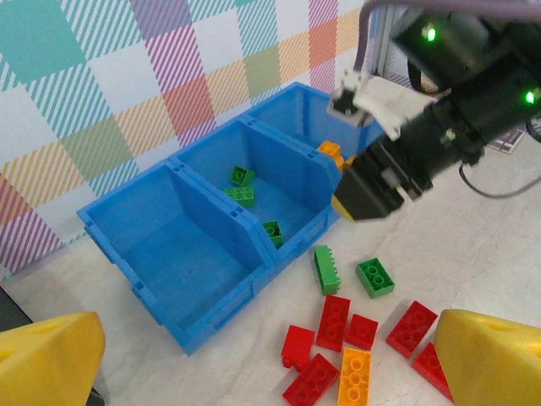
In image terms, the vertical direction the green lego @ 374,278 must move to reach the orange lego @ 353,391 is down.
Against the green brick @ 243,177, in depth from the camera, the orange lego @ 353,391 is closer.
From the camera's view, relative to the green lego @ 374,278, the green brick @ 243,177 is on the left.
